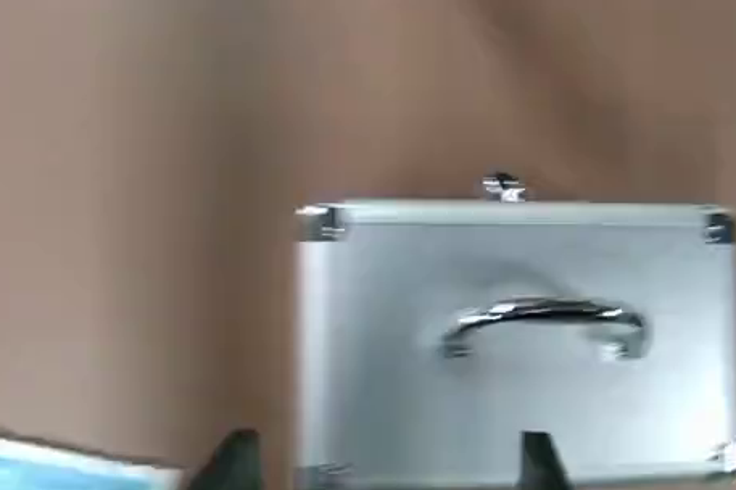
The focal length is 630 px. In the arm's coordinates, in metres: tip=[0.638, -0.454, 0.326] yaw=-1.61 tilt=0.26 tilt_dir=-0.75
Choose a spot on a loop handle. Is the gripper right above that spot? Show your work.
Loop handle: pixel (545, 310)
Spot straight below the gripper: (359, 371)
Gap right in the picture: about 0.097 m
Gap up in the picture: about 0.031 m
Picture right, in the arm's axes = (cos(yaw), sin(yaw)) = (cos(-1.61), sin(-1.61)) = (-0.039, -0.999)
Picture up, in the arm's axes = (-sin(yaw), cos(yaw)) = (0.999, -0.039)
Move = gap right * picture right + gap up * picture up = 0.097 * (-0.039, -0.999) + 0.031 * (0.999, -0.039) = (0.027, -0.098) m
Target = tip + move = (0.638, -0.454) + (0.027, -0.098) = (0.665, -0.552) m
Length of the move = sqrt(0.027^2 + (-0.098)^2) = 0.102 m
Lined up (within 0.02 m)? 0.102 >= 0.02, so no
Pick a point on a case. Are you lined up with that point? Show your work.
Case: pixel (374, 340)
Spot straight below the gripper: (359, 371)
Gap right in the picture: about 0.008 m
Gap up in the picture: about 0.015 m
Picture right, in the arm's axes = (cos(yaw), sin(yaw)) = (cos(-1.61), sin(-1.61)) = (-0.039, -0.999)
Picture up, in the arm's axes = (-sin(yaw), cos(yaw)) = (0.999, -0.039)
Move = gap right * picture right + gap up * picture up = 0.008 * (-0.039, -0.999) + 0.015 * (0.999, -0.039) = (0.015, -0.009) m
Target = tip + move = (0.638, -0.454) + (0.015, -0.009) = (0.653, -0.463) m
Length of the move = sqrt(0.015^2 + (-0.009)^2) = 0.017 m
Lined up (within 0.02 m)? 0.017 < 0.02, so yes
